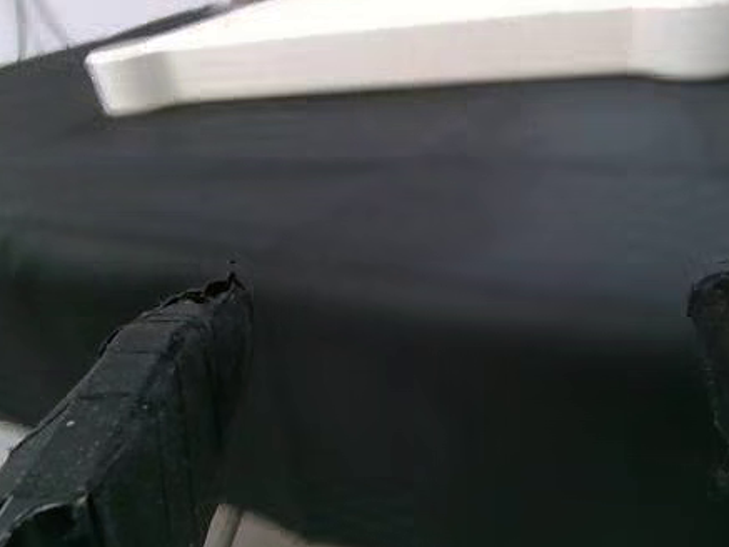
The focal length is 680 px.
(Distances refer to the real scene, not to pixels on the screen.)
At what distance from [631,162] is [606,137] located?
0.092 ft

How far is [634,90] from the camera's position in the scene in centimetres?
29.8

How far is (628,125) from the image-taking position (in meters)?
0.261

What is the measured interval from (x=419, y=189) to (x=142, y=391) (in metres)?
0.180

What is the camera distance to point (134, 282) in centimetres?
23.1

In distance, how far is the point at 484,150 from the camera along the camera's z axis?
0.265 m

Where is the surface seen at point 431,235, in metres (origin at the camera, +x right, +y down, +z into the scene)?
(0.021, -0.012, 0.210)

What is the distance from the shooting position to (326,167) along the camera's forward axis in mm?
279

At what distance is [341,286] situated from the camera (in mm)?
194

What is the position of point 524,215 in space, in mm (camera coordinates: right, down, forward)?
(51, -18, 210)

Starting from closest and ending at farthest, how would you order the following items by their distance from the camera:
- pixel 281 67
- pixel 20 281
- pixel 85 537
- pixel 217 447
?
1. pixel 85 537
2. pixel 217 447
3. pixel 20 281
4. pixel 281 67

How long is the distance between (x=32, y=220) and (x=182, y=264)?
0.097 m

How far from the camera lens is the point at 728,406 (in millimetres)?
88

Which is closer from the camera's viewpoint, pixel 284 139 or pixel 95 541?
pixel 95 541

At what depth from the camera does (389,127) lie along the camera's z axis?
0.312 m

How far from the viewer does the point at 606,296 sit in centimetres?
16.3

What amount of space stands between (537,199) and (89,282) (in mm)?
157

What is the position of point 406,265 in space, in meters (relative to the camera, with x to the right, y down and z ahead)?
(0.012, -0.002, 0.197)

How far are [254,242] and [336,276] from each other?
1.65 inches

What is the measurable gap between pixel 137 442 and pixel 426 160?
0.696ft

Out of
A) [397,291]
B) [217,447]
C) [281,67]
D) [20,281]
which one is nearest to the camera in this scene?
[217,447]

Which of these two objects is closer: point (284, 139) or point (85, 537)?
point (85, 537)

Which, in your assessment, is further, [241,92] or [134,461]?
[241,92]
